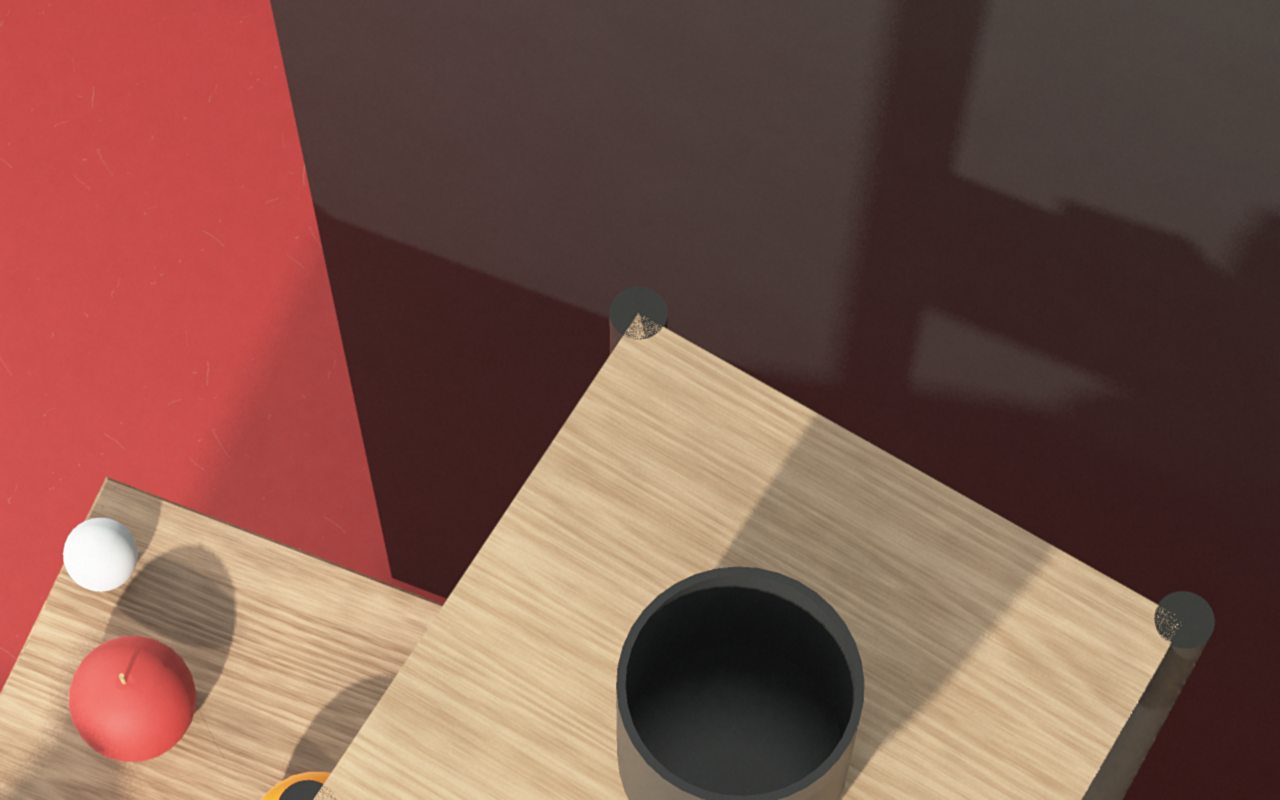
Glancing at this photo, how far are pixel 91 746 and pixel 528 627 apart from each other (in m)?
0.649

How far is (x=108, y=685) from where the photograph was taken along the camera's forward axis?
1.698 metres

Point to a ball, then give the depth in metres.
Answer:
[100,554], 1.749 metres

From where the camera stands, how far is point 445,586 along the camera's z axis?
2712mm

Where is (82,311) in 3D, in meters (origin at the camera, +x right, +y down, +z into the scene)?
(-0.487, -0.077, 2.842)

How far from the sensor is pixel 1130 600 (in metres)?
1.128

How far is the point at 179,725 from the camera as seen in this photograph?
171.2cm

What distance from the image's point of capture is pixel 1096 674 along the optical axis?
111.8 centimetres

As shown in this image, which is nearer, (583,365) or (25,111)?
(583,365)

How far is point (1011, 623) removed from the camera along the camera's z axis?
112.5 centimetres

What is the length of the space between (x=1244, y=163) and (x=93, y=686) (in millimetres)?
648

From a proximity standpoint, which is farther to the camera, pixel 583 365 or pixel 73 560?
pixel 583 365

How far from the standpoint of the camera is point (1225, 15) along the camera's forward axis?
1456mm

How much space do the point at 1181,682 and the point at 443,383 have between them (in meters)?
1.164

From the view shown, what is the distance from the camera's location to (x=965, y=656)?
112.0cm

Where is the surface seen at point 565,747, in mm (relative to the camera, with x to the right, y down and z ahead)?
(-25, 118, 1108)

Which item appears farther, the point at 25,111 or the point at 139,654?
the point at 25,111

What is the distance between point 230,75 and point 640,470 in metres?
1.848
